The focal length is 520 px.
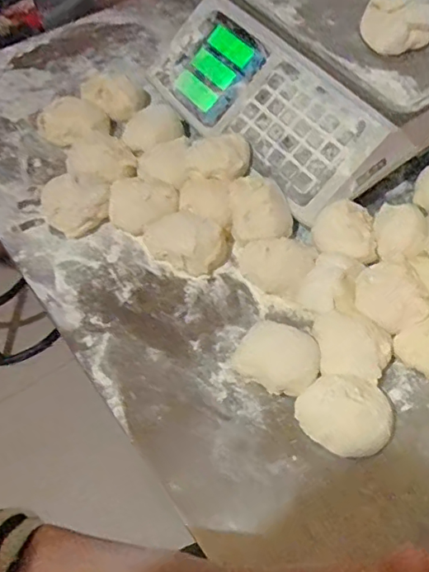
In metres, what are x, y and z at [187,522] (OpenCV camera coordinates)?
(-0.021, 0.183, 0.390)

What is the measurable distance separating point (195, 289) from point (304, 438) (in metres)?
0.183

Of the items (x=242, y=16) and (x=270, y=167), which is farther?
(x=242, y=16)

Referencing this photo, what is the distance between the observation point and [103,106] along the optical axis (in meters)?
0.649

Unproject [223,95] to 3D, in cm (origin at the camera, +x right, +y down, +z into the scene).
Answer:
(1.3, -21.1, 61.8)

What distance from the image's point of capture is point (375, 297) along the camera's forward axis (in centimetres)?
45.2

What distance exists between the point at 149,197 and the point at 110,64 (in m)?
0.261

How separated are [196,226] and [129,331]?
0.120m

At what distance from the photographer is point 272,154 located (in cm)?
56.6

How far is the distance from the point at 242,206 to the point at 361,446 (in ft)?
0.845

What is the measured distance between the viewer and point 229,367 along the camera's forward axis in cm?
45.8

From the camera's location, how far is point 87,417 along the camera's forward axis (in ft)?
4.743

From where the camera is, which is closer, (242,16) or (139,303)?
(139,303)

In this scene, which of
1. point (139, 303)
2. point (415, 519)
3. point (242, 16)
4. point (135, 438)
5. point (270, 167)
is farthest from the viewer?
point (242, 16)

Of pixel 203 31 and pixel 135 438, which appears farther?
pixel 203 31

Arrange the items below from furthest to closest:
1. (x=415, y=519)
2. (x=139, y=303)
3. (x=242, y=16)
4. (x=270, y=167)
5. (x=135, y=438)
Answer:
(x=242, y=16) > (x=270, y=167) > (x=139, y=303) > (x=135, y=438) > (x=415, y=519)

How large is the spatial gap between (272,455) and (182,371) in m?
0.109

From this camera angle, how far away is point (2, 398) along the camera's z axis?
4.570 ft

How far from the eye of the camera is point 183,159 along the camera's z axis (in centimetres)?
55.7

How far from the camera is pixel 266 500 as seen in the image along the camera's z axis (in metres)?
0.391

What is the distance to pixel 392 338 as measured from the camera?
448 mm

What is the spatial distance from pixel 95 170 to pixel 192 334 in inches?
8.32

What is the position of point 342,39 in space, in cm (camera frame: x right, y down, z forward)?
(13.5, -25.2, 56.2)
